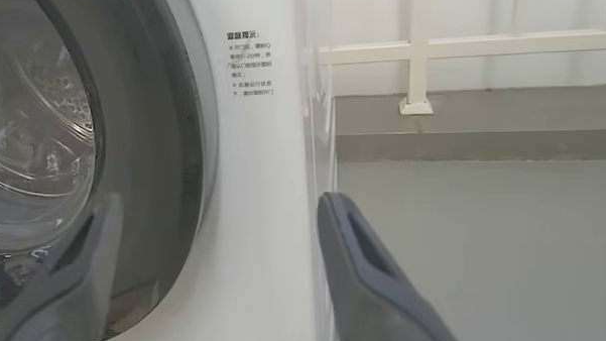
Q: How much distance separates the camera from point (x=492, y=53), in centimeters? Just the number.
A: 117.5
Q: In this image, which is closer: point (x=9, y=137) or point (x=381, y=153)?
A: point (x=9, y=137)
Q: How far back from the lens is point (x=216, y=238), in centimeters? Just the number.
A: 40.9
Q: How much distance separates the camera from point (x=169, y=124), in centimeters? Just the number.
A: 30.4
